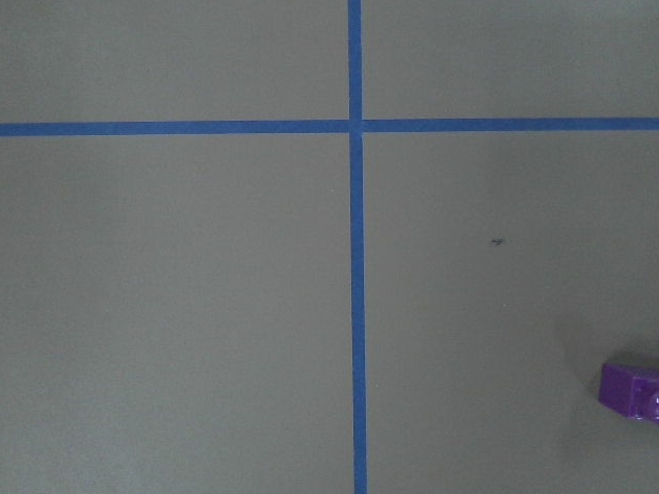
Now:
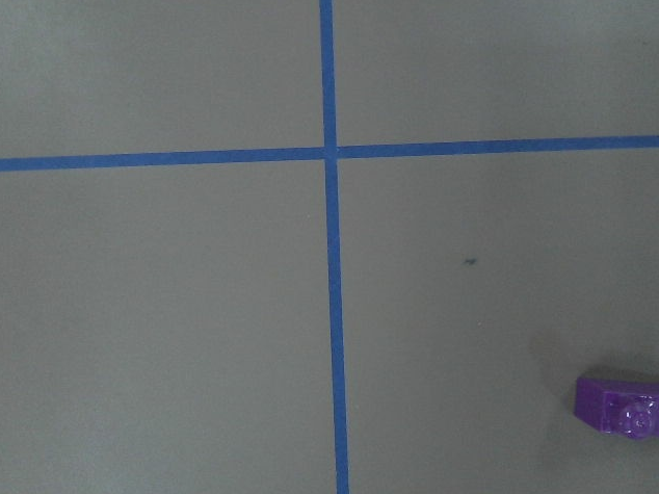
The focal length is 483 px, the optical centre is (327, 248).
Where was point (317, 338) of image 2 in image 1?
[337, 316]
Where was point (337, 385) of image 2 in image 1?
[357, 365]
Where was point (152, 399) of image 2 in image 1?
[166, 375]
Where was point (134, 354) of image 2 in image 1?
[149, 328]
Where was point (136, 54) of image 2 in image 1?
[158, 19]
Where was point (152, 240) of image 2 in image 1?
[170, 212]
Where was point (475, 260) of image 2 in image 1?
[502, 240]
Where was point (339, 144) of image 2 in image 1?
[364, 117]
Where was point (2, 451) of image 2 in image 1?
[11, 425]
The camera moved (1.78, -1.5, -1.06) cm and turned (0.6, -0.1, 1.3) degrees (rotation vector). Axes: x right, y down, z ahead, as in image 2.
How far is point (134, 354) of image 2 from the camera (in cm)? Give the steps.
Same point in image 1: (149, 328)
Lens distortion: small
Corrected for the turn = (149, 328) rotated by (-0.6, 0.1, -1.3) degrees = (152, 337)
Shift in x = 152 - 134 = 18 px
Pixels from centre = 152 - 327 = -175 px
Depth = (focal length * move right - pixels from centre * move ahead) / shift = (483 * 1.78 - (-175) * (-1.06)) / 18 = (859.74 - 185.5) / 18 = 674.24 / 18 = 37.5 cm
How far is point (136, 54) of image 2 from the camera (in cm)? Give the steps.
Same point in image 1: (158, 19)
Lens distortion: small
Corrected for the turn = (158, 19) rotated by (-0.6, 0.1, -1.3) degrees = (155, 29)
Shift in y = 29 - 54 = -25 px
Pixels from centre = 29 - 248 = -219 px
Depth = (focal length * move down - pixels from centre * move ahead) / shift = (483 * (-1.5) - (-219) * (-1.06)) / (-25) = (-724.5 - 232.14) / (-25) = -956.64 / (-25) = 38.3 cm
